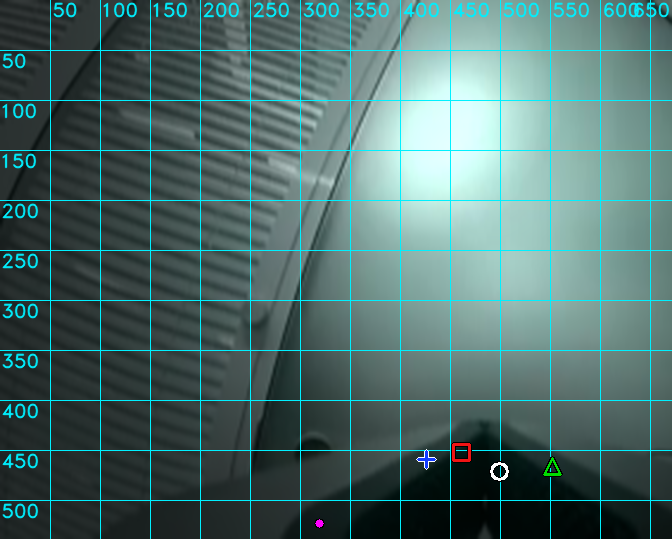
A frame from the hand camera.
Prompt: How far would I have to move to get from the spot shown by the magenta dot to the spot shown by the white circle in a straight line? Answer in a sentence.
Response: The actual distance between the spot shown by the magenta dot and the spot shown by the white circle is close to 4.6cm.

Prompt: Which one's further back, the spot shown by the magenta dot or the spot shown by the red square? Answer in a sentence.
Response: When the spot shown by the magenta dot and the spot shown by the red square are compared by camera distance, the farther is the spot shown by the red square.

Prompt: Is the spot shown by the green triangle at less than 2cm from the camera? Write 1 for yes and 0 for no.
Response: 0

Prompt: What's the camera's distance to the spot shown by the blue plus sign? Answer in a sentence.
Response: The camera sees the spot shown by the blue plus sign at a depth of 6.9cm.

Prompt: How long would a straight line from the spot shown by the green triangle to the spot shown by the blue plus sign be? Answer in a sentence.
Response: Between the spot shown by the green triangle and the spot shown by the blue plus sign, the distance is 2.5cm.

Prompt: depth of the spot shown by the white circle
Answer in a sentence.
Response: The distance from the camera to the spot shown by the white circle comes out to 7.2cm.

